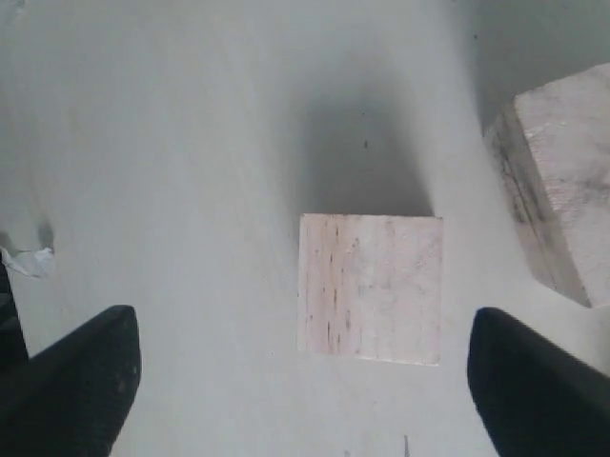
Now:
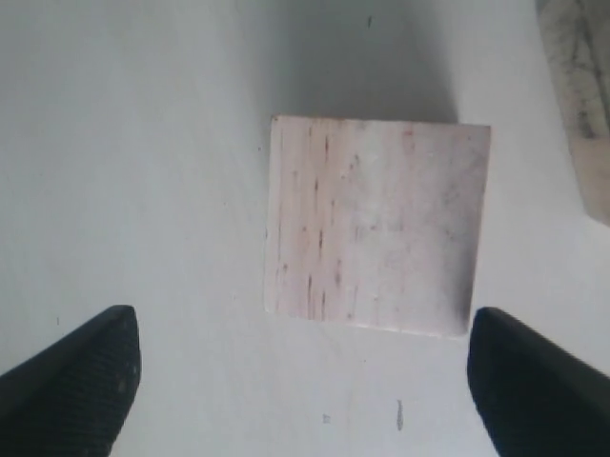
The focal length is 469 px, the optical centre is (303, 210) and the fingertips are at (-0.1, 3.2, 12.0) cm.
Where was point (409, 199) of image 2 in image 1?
[393, 266]
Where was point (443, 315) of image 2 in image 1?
[422, 348]
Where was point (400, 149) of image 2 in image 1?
[385, 233]
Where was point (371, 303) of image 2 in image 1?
[372, 341]
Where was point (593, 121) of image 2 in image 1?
[520, 211]
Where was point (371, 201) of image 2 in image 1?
[368, 268]
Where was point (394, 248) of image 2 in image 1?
[385, 301]
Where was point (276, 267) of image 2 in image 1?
[305, 317]
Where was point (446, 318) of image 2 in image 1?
[424, 350]
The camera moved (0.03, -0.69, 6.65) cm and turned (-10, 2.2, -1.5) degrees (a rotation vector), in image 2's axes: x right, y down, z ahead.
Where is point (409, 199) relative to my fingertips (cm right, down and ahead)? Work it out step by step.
In image 1: (393, 266)
Lens distortion: small
With the camera's turn undone = (393, 266) rotated by (10, -2.2, 1.5) degrees = (374, 186)
Shift in x = 374 − 409 = -35 px
Pixels from centre = 374 − 303 = 71 px
Depth = (focal length × move right − pixels from centre × move ahead) / shift = (469 × 0.03 − 71 × 6.65) / (-35) = (14.07 − 472.15) / (-35) = -458.08 / (-35) = 13.1 cm
Right of the camera = (x − centre x) × depth / focal length = (409 − 303) × 13.1 / 469 = 3.0 cm
Down from the camera = (y − centre y) × depth / focal length = (199 − 210) × 13.1 / 469 = -0.3 cm
From the fingertips = (right, down, depth) − fingertips = (3.0, -0.3, 13.1) − (-0.1, 3.2, 12.0) = (3.1, -3.5, 1.1) cm
Between the fingers? no
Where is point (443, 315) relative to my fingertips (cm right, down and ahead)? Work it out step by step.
In image 1: (422, 348)
Lens distortion: small
With the camera's turn undone = (422, 348) rotated by (10, -2.2, 1.5) degrees = (397, 264)
Shift in y = 264 − 315 = -51 px
Pixels from centre = 264 − 210 = 54 px
Depth = (focal length × move down − pixels from centre × move ahead) / shift = (469 × (-0.69) − 54 × 6.65) / (-51) = (-323.61 − 359.1) / (-51) = -682.71 / (-51) = 13.4 cm
Right of the camera = (x − centre x) × depth / focal length = (443 − 303) × 13.4 / 469 = 4.0 cm
Down from the camera = (y − centre y) × depth / focal length = (315 − 210) × 13.4 / 469 = 3.0 cm
From the fingertips = (right, down, depth) − fingertips = (4.0, 3.0, 13.4) − (-0.1, 3.2, 12.0) = (4.1, -0.2, 1.4) cm
Between the fingers? maybe
